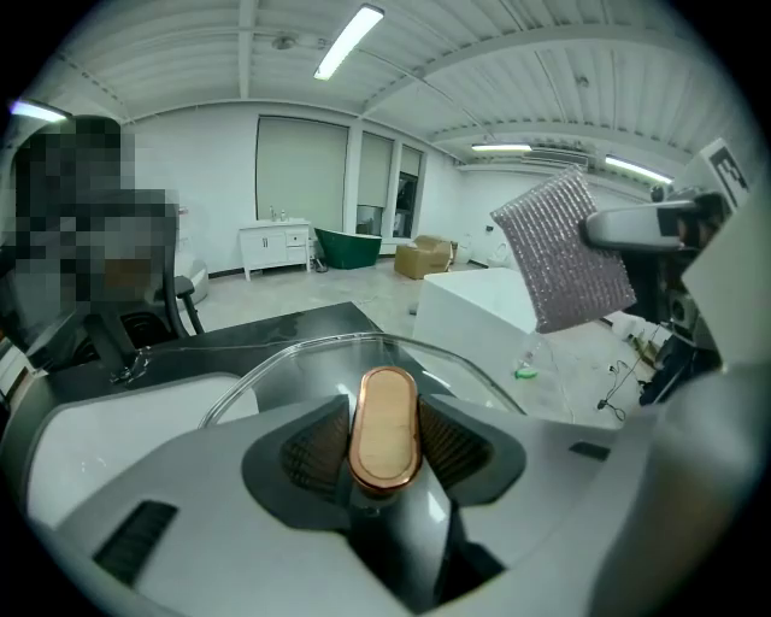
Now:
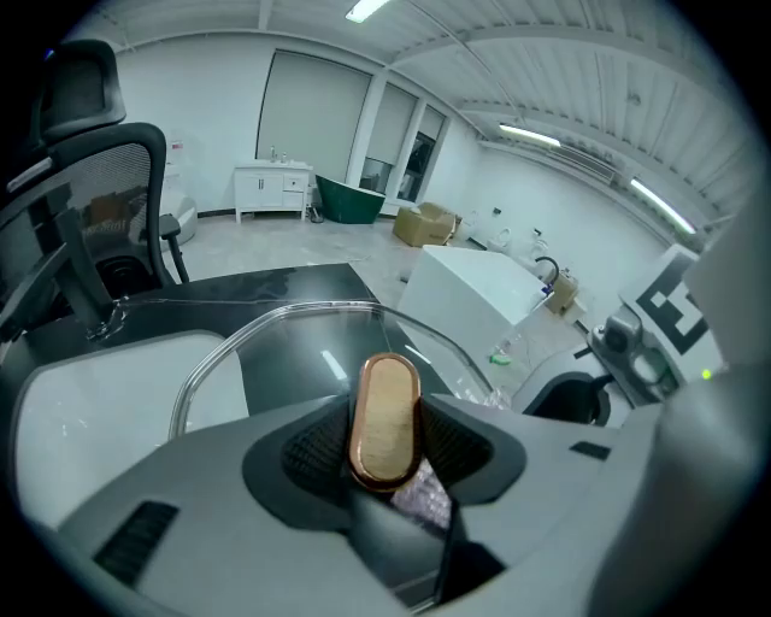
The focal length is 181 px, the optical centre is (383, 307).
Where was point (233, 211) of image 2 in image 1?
[241, 270]
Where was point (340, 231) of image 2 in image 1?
[344, 277]
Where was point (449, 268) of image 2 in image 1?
[454, 291]
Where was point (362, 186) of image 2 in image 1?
[358, 232]
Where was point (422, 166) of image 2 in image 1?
[410, 203]
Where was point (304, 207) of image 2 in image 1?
[308, 260]
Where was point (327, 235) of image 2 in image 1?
[332, 282]
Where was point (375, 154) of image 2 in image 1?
[365, 201]
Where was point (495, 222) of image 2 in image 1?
[490, 239]
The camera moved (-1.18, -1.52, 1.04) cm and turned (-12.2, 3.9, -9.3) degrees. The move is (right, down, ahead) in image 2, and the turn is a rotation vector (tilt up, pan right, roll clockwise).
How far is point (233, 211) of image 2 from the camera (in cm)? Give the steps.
Same point in image 1: (241, 270)
Lens distortion: too large to triangulate
Estimated depth ≈ 201.4 cm
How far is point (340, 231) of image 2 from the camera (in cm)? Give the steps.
Same point in image 1: (344, 277)
Lens distortion: small
Corrected for the turn = (344, 277) rotated by (12.2, -3.9, 9.3) degrees = (337, 227)
Disparity in y = 227 - 231 = -4 px, too small to triangulate
Estimated depth ≈ 240.2 cm
